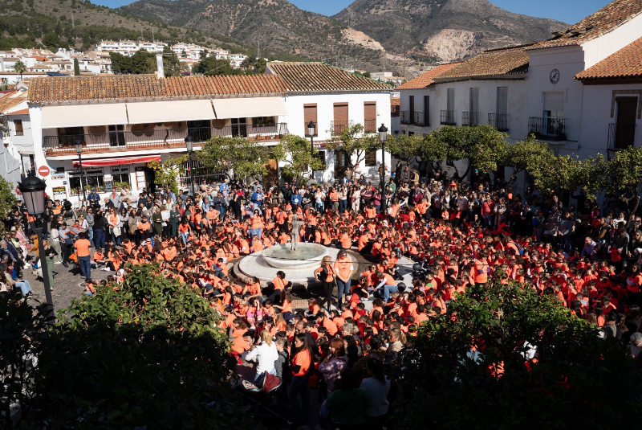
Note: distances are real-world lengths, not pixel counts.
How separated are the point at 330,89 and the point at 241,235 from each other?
15412mm

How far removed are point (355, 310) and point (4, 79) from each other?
61.5 meters

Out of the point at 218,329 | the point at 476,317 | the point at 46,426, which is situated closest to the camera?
the point at 46,426

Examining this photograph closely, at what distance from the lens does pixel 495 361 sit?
3971 millimetres

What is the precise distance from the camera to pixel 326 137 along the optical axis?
96.0 ft

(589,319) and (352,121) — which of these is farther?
(352,121)

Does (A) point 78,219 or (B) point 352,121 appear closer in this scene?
(A) point 78,219

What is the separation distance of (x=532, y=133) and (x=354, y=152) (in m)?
9.23

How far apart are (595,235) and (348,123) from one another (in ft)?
57.0

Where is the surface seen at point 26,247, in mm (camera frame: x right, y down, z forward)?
(-8977, 1004, 16281)

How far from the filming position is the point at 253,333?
9234mm

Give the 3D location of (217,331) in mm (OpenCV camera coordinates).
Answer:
(-1071, 1208, 5539)

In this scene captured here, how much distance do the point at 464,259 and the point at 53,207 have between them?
1484 centimetres

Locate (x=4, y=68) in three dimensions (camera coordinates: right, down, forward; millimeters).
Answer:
(-41138, -18979, 69312)

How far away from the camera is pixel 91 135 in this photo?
26078 mm

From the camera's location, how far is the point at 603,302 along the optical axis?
9398 millimetres

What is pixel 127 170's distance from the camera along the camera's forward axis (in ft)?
88.0

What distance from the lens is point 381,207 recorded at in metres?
18.4

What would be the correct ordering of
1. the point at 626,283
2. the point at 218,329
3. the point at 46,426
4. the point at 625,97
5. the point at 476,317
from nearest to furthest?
the point at 46,426
the point at 476,317
the point at 218,329
the point at 626,283
the point at 625,97

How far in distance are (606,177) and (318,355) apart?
10142mm

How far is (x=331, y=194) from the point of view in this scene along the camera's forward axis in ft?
64.6

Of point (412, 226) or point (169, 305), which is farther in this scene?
point (412, 226)

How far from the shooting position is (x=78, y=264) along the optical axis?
15.9m
